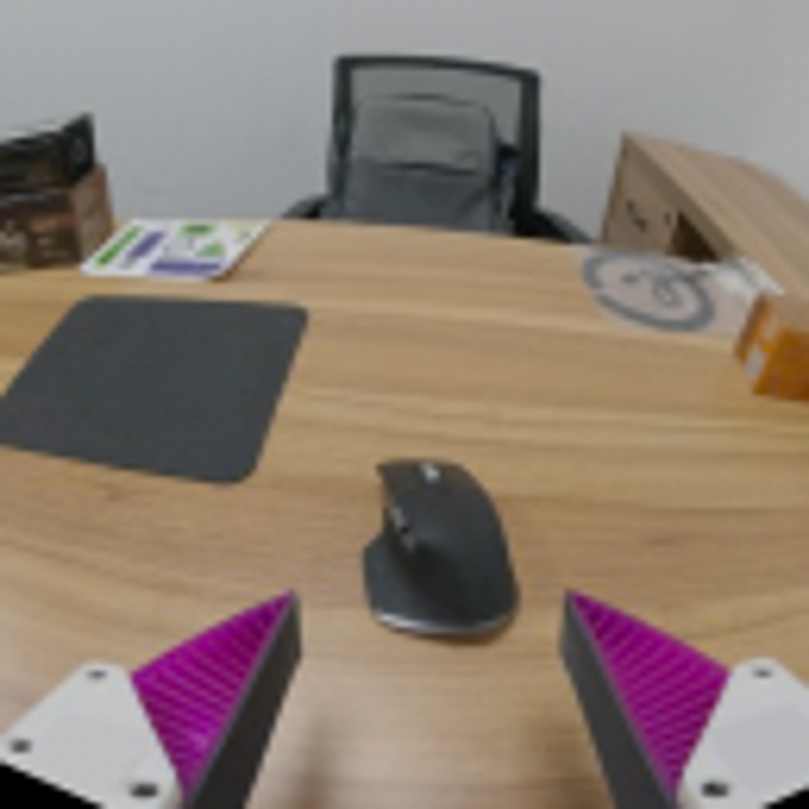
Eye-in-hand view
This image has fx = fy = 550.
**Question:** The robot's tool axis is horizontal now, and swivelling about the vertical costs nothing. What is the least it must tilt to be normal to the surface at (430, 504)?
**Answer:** approx. 74°

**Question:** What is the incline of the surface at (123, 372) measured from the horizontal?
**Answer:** approx. 0°

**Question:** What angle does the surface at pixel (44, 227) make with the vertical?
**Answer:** approx. 1°

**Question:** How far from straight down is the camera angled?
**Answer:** approx. 47°

